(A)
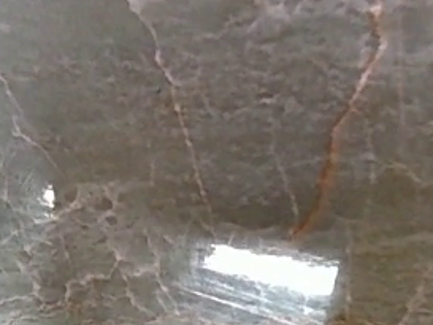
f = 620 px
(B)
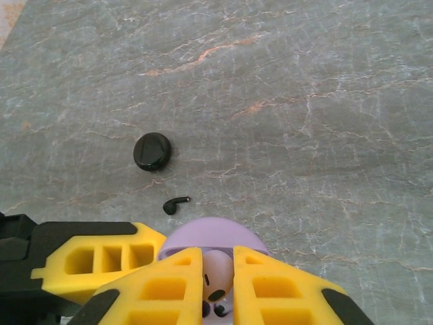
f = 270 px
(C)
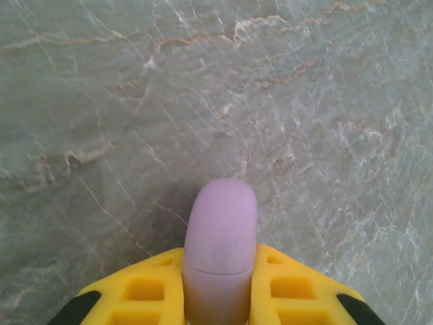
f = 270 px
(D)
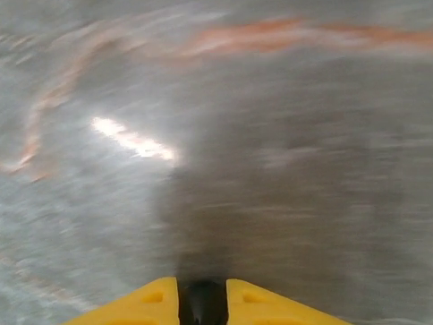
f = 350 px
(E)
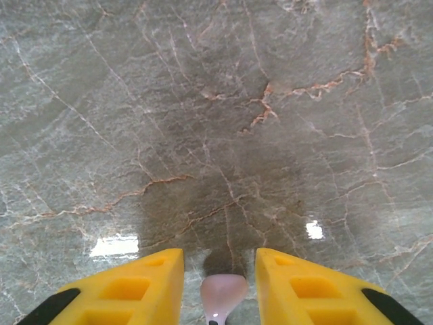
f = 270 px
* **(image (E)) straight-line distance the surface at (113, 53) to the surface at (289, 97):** 5.3 centimetres
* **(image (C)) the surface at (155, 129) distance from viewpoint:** 10.6 centimetres
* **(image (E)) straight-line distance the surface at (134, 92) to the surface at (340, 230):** 8.1 centimetres
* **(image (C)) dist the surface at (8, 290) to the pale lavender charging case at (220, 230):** 6.8 centimetres
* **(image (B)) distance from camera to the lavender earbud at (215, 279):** 9.0 centimetres
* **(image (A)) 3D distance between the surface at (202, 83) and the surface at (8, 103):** 2.7 centimetres
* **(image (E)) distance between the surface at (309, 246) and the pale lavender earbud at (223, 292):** 3.4 centimetres
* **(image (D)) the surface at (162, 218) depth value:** 8.9 centimetres
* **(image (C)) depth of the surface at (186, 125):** 11.3 centimetres
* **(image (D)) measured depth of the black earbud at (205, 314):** 8.5 centimetres
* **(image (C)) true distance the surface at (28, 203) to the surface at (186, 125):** 6.2 centimetres
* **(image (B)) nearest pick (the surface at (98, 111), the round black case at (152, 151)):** The round black case at (152, 151)
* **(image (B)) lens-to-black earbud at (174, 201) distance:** 30.8 centimetres
